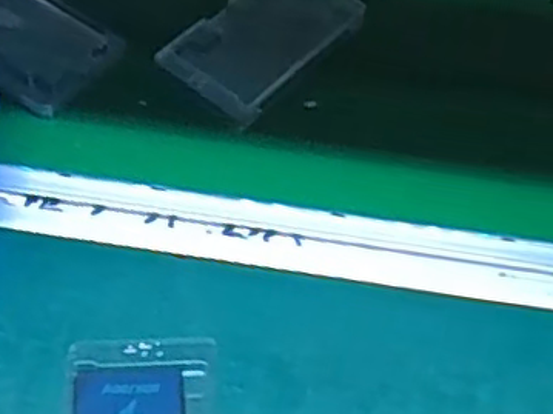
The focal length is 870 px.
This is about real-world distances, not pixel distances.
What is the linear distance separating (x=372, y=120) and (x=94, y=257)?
8.04 inches

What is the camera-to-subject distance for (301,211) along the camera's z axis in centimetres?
48.9

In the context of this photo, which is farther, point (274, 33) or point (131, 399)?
point (274, 33)

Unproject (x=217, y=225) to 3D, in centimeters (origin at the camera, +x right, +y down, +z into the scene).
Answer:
(-3.3, 1.0, 48.7)

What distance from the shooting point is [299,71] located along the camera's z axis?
21.38 inches

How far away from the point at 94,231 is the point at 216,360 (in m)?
0.109

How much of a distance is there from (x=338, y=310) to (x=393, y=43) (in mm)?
199

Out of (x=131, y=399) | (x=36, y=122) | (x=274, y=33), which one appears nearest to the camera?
(x=131, y=399)

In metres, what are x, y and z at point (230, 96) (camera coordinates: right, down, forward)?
(-0.028, -0.066, 0.520)

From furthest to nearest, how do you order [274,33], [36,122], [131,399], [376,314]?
[274,33] → [36,122] → [376,314] → [131,399]

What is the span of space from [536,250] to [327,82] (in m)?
0.164

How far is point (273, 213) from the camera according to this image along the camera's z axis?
489mm

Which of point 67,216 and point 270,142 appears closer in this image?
point 67,216

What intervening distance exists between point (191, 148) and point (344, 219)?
0.342 ft

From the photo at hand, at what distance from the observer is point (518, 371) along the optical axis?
0.445m

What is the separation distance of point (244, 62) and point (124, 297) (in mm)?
178

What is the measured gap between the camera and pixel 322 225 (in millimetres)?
487

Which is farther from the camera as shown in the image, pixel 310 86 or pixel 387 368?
pixel 310 86

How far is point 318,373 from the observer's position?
16.96 inches

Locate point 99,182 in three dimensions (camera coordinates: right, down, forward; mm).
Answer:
(-101, -14, 493)

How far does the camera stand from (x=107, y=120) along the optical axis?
1.706 feet

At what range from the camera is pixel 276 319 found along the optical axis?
44.7cm

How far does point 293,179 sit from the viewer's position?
0.545 metres
